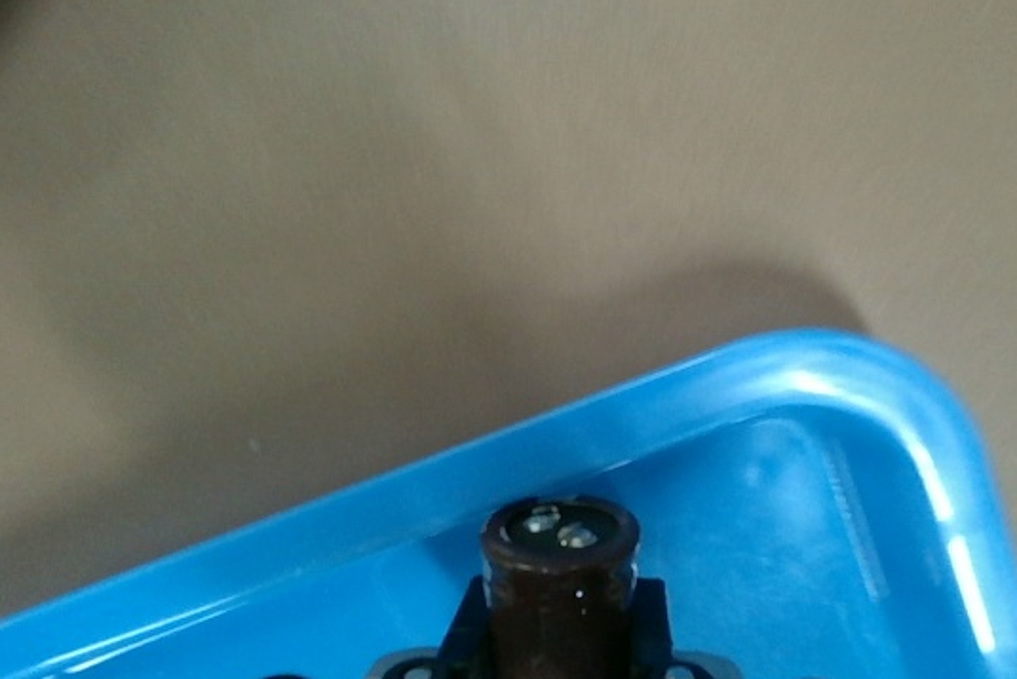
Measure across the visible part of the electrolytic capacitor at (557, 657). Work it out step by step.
True size ≈ 2.4 cm
Edges: (497, 657), (628, 657)
Size in the image = 628 - 497 = 131 px
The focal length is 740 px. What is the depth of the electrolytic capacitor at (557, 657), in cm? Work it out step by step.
Distance = focal length × true size / size in the image = 740 × 2.4 / 131 = 13.6 cm
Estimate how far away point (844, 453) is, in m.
0.162
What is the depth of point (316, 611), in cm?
17.9
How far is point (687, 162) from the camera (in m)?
0.155
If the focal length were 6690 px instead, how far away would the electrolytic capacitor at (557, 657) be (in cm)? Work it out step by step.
Distance = focal length × true size / size in the image = 6690 × 2.4 / 131 = 122.6 cm
